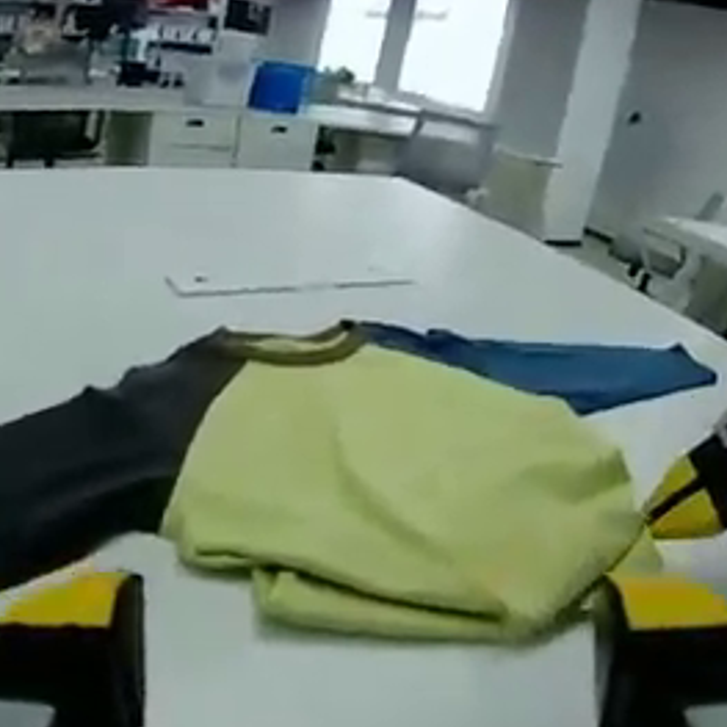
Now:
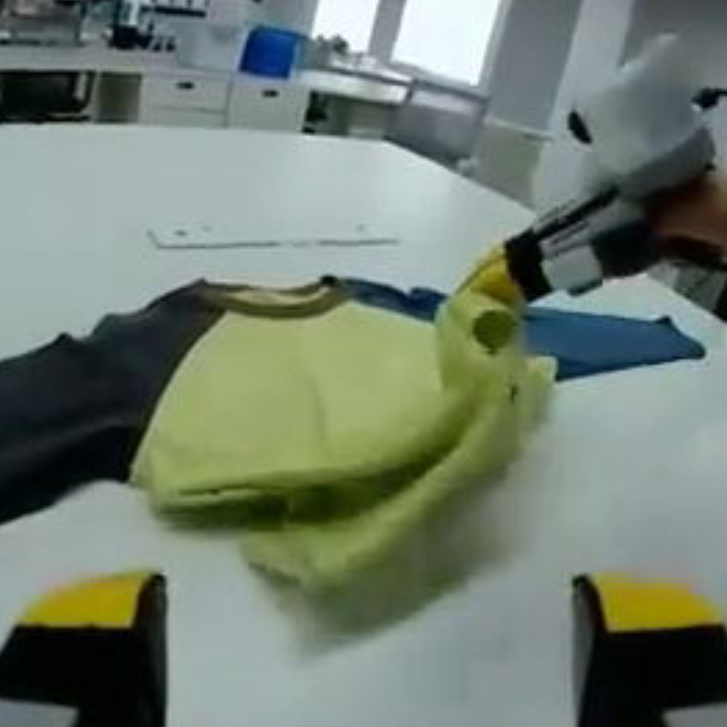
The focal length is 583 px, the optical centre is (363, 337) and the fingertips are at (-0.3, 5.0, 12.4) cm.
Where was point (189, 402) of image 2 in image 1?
[216, 451]
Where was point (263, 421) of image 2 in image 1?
[289, 469]
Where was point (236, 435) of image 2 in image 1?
[263, 483]
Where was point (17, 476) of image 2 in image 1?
[50, 529]
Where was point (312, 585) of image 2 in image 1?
[340, 625]
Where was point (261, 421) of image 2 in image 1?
[286, 469]
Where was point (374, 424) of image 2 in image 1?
[396, 468]
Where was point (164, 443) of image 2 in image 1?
[193, 493]
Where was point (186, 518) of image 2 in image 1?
[215, 566]
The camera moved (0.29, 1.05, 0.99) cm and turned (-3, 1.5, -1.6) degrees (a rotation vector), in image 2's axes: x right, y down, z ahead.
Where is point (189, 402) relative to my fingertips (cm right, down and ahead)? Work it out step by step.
Match in image 1: (216, 451)
Lens distortion: too large to triangulate
Estimated depth ~ 33.5 cm
Right of the camera ~ -10.4 cm
Down from the camera ~ 3.8 cm
Offset = (right, down, depth) - fingertips = (-10.4, 3.8, 33.5) - (-0.3, 5.0, 12.4) = (-10.1, -1.2, 21.1) cm
Would closing now pinch that exact spot? no
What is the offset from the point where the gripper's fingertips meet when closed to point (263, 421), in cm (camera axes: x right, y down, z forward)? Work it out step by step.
Match in image 1: (289, 469)
Lens distortion: too large to triangulate
Estimated depth ~ 33.5 cm
Right of the camera = (x - centre x) * depth / focal length = (263 - 363) * 33.5 / 583 = -5.7 cm
Down from the camera = (y - centre y) * depth / focal length = (421 - 337) * 33.5 / 583 = 4.8 cm
Offset = (right, down, depth) - fingertips = (-5.7, 4.8, 33.5) - (-0.3, 5.0, 12.4) = (-5.4, -0.2, 21.1) cm
Would closing now pinch that exact spot? no
